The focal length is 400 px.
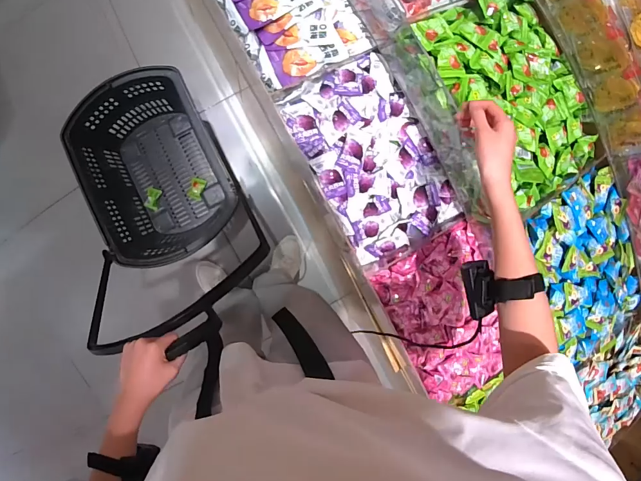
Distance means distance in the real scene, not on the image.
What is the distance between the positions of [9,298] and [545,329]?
64.79 inches

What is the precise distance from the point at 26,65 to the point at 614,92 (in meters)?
1.776

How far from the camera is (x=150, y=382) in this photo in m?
0.452

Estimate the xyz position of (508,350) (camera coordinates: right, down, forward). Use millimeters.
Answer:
(207, 123, 391)

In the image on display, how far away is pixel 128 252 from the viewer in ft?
3.043

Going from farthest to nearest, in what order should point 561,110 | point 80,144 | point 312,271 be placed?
point 312,271 > point 80,144 > point 561,110

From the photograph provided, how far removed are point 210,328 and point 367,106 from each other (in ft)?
1.529

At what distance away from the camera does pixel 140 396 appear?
0.435 meters

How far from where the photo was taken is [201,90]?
50.24 inches

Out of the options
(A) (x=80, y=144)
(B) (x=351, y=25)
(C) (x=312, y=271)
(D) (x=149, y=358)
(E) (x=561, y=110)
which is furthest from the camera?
(C) (x=312, y=271)

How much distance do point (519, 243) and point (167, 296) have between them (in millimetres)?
1184

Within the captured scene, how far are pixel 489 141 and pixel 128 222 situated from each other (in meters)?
0.967

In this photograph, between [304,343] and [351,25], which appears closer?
[304,343]

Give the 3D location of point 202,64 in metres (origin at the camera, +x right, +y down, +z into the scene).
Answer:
(-0.412, -0.615, 1.249)

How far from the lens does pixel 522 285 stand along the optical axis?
1.253 ft

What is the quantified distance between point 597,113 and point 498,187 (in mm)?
349

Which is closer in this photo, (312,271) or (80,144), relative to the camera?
(80,144)

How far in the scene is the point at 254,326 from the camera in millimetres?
1110

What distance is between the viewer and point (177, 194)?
1.263 meters

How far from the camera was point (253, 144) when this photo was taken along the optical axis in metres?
1.311

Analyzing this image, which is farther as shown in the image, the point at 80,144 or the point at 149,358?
the point at 80,144

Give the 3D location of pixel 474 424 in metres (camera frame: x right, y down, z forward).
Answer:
(0.114, 0.136, 0.254)

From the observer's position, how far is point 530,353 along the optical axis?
36.8 centimetres
